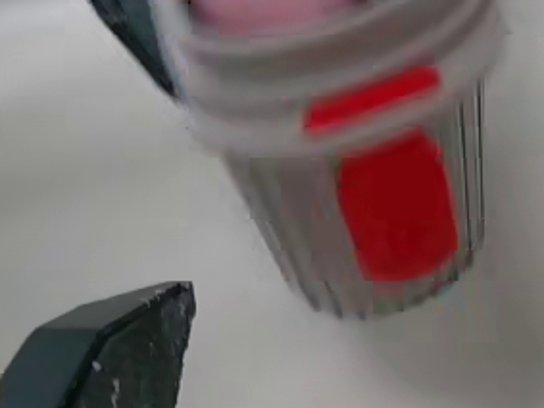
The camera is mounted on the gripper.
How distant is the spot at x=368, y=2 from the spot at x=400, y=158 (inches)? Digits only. 0.9
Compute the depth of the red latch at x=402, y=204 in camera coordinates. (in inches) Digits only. 4.5
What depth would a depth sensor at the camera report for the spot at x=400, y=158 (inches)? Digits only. 4.3
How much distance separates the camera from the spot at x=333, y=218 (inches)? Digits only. 4.8
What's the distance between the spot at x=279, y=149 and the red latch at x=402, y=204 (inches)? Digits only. 0.8
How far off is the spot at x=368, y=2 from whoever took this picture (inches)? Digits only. 4.4
